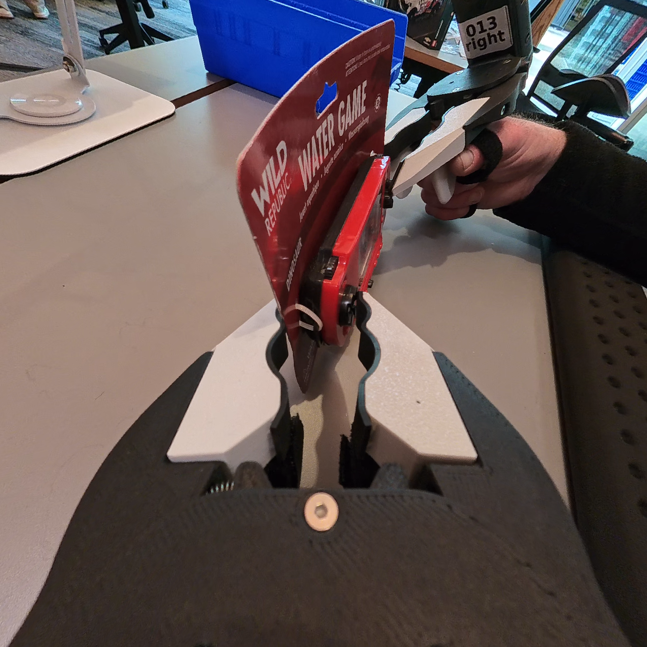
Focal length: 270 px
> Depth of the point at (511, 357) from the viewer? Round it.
around 9 in
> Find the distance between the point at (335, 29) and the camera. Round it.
around 14 in
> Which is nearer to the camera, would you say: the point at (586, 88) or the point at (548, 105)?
the point at (586, 88)
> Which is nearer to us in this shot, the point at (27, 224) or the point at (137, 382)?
the point at (137, 382)
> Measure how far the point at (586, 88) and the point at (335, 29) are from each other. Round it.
around 16 in
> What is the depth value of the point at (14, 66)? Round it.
around 73 in
